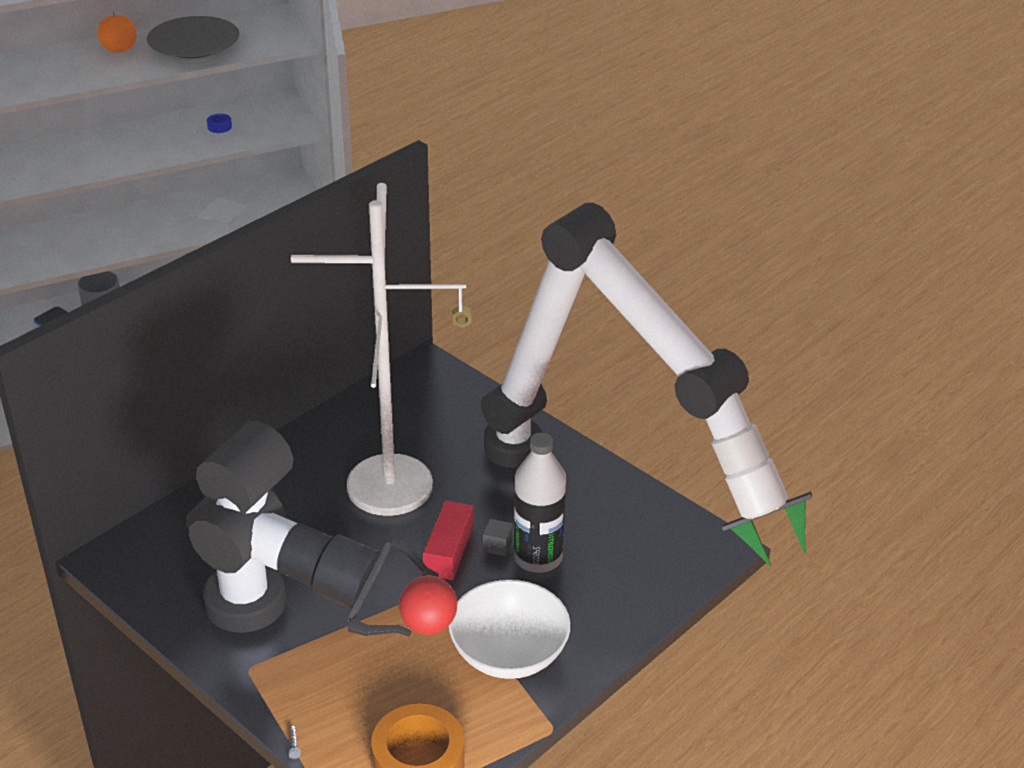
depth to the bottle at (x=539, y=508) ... 2.1 meters
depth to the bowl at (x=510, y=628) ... 2.1 meters
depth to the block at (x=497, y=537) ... 2.2 meters
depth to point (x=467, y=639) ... 2.0 meters
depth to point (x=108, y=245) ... 3.3 meters
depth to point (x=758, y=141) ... 4.6 meters
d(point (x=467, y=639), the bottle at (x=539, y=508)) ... 0.2 meters
